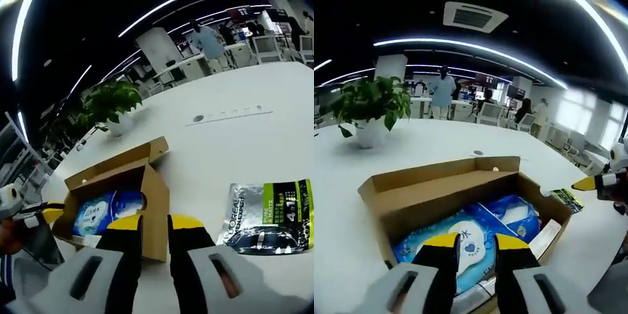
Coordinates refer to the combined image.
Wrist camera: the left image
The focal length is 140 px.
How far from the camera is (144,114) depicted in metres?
0.81

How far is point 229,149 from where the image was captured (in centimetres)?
28.1

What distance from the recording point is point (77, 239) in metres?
0.27

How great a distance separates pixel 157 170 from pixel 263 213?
10.58 inches

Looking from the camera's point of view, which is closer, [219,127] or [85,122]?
[219,127]

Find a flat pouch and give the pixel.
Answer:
(268, 216)

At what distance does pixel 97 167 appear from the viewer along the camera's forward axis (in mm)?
477

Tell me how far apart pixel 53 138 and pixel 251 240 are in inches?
240.40

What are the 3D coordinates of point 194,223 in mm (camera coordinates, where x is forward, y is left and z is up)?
(90, -27, -48)

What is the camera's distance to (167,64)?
4.22 meters

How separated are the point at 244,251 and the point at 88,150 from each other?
1.04 metres

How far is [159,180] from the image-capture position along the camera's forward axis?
0.842 feet

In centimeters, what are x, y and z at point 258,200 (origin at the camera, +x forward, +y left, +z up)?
(17.0, -16.2, -7.0)

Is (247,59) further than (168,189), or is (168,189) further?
(247,59)

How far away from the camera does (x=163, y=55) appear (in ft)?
13.30

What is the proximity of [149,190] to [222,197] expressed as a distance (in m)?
0.13

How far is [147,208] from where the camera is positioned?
189mm

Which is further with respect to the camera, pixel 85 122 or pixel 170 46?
pixel 170 46
